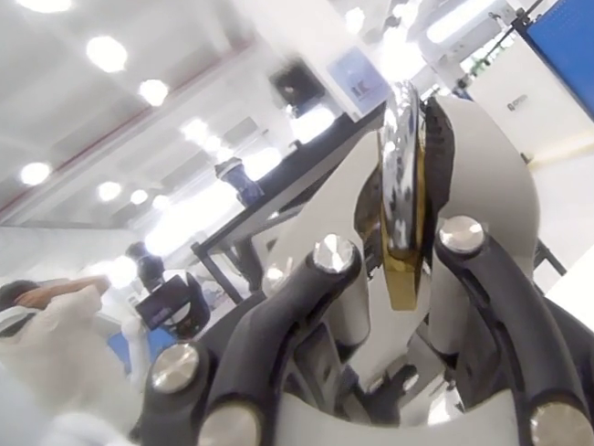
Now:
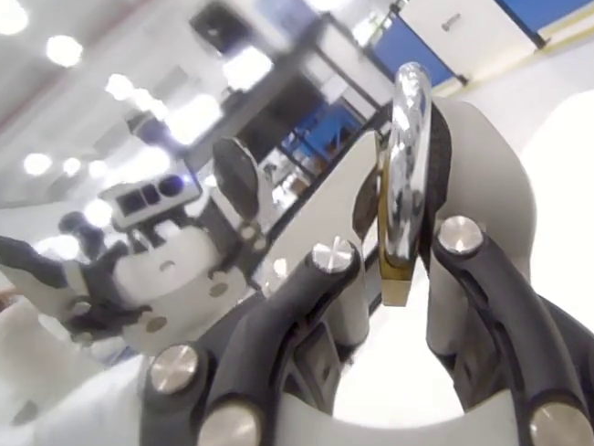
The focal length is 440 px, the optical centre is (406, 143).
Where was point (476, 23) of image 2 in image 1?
[543, 105]
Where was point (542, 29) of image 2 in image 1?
out of view
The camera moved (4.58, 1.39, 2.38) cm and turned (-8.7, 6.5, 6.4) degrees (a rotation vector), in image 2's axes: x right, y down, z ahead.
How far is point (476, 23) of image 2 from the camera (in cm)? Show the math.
Match in image 1: (543, 105)
Lens distortion: small
With the camera's turn undone = (543, 105) rotated by (8.7, -6.5, -6.4) degrees = (484, 26)
Shift in x = 484 − 476 = 8 px, too small to triangulate
Depth by eye ≈ 356.1 cm
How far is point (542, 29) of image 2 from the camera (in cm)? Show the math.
Match in image 1: out of view, so can't triangulate
Depth by eye ≈ 328.2 cm
